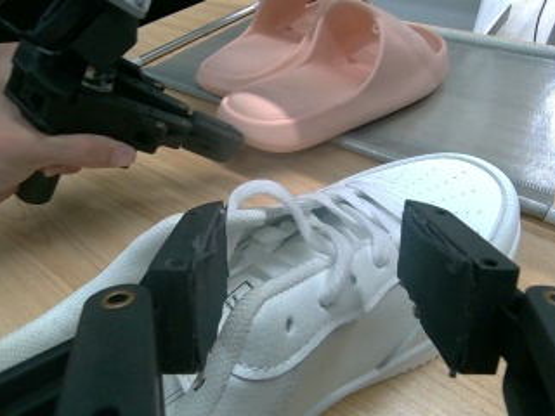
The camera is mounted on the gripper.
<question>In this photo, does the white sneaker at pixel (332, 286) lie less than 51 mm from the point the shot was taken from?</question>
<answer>no</answer>
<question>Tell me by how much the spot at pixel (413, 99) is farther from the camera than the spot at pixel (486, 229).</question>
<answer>173 mm</answer>
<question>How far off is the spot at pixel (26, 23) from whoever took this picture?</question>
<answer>197 mm</answer>
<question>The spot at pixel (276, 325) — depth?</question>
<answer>99 mm</answer>
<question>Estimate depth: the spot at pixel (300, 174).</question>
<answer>296 mm</answer>
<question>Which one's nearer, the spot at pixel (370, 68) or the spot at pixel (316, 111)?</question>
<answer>the spot at pixel (316, 111)</answer>
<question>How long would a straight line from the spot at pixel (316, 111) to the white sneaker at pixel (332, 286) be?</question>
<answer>215 mm</answer>
